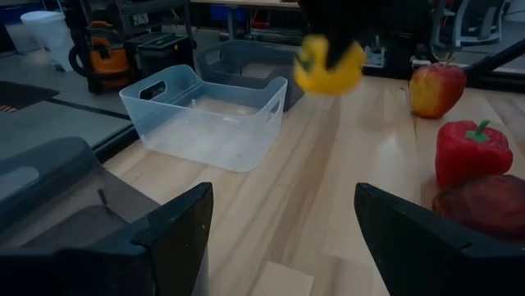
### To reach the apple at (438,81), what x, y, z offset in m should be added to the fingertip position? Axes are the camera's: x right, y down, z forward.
(0.258, -0.124, 0.295)

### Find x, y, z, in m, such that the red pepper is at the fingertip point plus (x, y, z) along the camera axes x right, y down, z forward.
(0.193, -0.018, 0.146)

